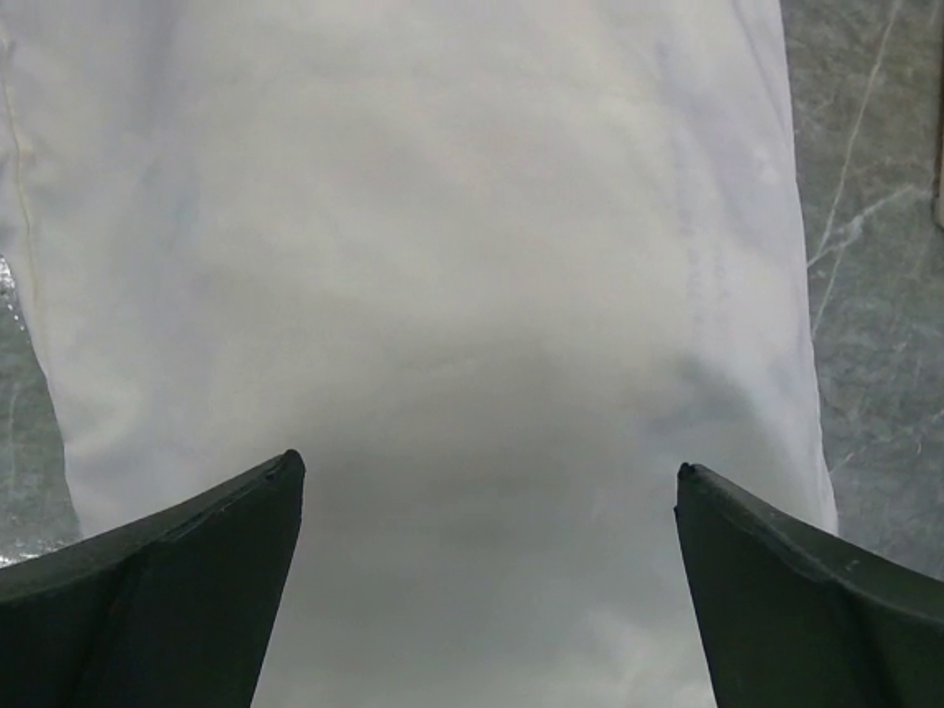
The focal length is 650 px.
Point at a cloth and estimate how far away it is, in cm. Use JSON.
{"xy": [420, 295], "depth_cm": 22.8}
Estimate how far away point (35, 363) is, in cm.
24.9
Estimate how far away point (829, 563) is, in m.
0.088
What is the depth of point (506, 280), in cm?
23.8
